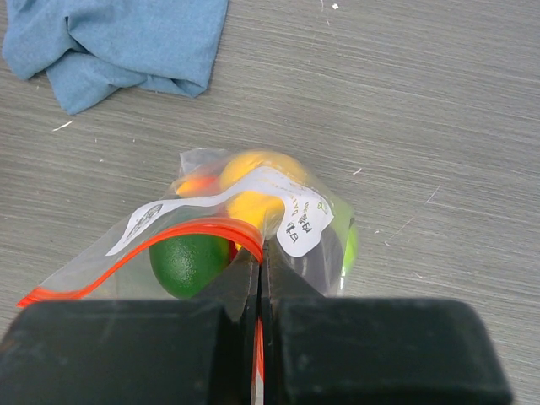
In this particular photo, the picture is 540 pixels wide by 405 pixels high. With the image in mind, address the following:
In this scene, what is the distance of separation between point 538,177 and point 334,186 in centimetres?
24.6

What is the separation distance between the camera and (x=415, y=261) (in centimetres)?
37.2

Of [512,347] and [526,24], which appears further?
[526,24]

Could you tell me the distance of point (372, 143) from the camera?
1.270 ft

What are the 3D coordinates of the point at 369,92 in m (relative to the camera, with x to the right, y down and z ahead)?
(0.125, -0.136, 0.395)

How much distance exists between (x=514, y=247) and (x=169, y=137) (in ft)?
1.367

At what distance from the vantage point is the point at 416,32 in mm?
407

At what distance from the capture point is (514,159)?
0.391m

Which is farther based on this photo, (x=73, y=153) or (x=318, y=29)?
(x=318, y=29)

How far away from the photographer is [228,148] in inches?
14.94

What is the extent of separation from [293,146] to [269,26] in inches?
6.02

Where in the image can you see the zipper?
(203, 226)

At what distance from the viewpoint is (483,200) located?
384mm

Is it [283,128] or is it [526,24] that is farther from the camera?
[526,24]

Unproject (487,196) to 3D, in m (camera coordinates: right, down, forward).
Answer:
(0.260, -0.012, 0.384)

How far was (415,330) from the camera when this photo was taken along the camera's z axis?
0.106 feet

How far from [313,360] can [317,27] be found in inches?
17.46

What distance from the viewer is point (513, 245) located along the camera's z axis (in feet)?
1.241
